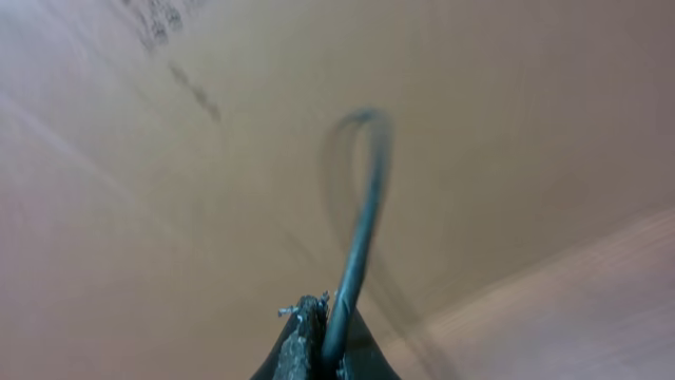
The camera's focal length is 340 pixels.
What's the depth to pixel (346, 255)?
approx. 554mm

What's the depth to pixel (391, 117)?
approx. 442mm

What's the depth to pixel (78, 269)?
approx. 559mm

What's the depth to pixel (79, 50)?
approx. 392mm

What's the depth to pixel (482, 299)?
approx. 604mm

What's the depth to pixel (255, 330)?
approx. 631mm

